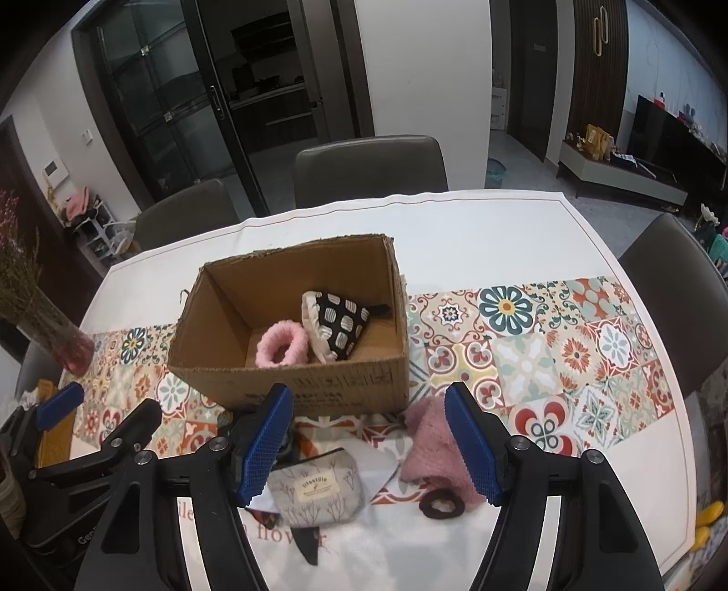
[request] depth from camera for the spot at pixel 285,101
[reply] 243.9 centimeters
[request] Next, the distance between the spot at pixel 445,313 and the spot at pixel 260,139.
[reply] 351.9 centimeters
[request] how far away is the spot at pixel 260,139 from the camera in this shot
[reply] 279.8 centimeters
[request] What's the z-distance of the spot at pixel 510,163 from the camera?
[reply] 213.7 centimeters
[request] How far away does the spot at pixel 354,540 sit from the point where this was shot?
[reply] 24.1 centimeters
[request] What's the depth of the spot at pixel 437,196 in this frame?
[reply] 58.6 centimeters
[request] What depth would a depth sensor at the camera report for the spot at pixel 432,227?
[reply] 52.5 centimeters
